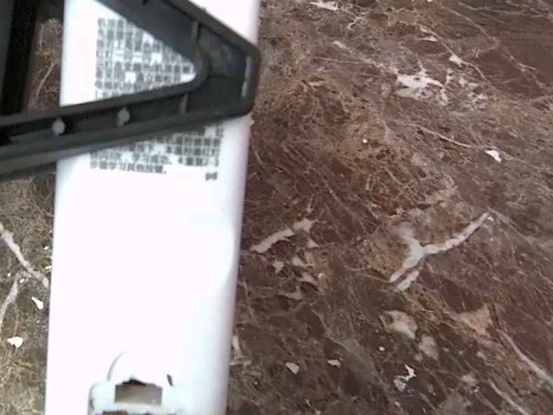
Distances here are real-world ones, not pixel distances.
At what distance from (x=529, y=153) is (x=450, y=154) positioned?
0.043 metres

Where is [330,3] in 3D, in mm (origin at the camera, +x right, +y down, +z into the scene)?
(35, -145, 396)

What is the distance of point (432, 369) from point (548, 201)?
121 mm

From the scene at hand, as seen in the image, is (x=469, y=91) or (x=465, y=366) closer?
(x=465, y=366)

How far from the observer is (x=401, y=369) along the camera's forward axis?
259mm

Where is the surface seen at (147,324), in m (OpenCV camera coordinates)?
(-0.032, 0.028, 0.114)

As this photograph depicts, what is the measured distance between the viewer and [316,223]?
0.294m

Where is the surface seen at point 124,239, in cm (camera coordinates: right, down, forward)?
(-3.7, 0.7, 11.1)

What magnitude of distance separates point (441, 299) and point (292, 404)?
9.5cm

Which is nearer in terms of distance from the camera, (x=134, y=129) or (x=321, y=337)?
(x=134, y=129)

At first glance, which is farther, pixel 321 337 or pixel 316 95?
pixel 316 95

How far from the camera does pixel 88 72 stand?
0.107 meters

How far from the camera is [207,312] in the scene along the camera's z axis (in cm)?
11.9

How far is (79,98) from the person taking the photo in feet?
0.350

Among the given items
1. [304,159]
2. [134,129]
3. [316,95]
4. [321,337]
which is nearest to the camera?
[134,129]

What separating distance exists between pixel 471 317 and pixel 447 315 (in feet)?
0.035

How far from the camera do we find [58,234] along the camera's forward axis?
109 millimetres

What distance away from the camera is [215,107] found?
0.111 meters

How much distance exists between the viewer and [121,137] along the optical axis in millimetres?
102

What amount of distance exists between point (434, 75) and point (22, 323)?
304 mm

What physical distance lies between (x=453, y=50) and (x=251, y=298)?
0.741 ft

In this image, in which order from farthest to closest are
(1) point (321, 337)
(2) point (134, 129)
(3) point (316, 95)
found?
(3) point (316, 95)
(1) point (321, 337)
(2) point (134, 129)

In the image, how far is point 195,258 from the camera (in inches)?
4.62
